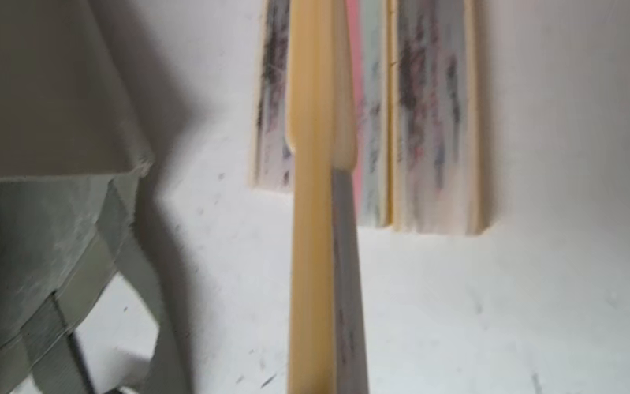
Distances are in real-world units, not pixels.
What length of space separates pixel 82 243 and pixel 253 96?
159 millimetres

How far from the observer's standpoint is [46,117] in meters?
0.25

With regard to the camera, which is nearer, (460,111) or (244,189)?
(460,111)

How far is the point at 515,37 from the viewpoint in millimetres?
193

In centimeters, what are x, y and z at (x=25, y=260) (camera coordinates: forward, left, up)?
(36.9, 19.9, -3.9)

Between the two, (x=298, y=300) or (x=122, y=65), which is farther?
(x=122, y=65)

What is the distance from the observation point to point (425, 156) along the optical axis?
206 mm

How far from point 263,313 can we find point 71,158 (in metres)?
0.11

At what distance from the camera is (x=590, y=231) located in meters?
0.18

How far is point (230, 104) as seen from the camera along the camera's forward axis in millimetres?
272

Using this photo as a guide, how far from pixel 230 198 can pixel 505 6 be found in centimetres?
15.4

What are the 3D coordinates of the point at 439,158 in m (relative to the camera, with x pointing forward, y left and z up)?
(0.203, -0.047, 0.015)

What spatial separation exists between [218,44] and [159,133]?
0.203 feet

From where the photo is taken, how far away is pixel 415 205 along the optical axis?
207mm

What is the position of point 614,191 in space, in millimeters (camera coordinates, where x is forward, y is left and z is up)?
(176, -98, 2)

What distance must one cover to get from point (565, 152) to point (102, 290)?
27.0 cm

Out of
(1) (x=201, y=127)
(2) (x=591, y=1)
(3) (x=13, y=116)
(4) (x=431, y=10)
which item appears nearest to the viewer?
(2) (x=591, y=1)

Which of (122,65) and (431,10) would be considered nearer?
(431,10)

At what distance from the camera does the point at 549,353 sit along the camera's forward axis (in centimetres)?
18.9

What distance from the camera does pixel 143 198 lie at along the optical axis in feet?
1.02

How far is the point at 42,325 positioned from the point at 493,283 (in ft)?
0.97

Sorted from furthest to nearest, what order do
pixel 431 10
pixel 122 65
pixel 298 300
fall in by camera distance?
pixel 122 65, pixel 431 10, pixel 298 300

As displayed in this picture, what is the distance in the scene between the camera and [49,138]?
24.5cm
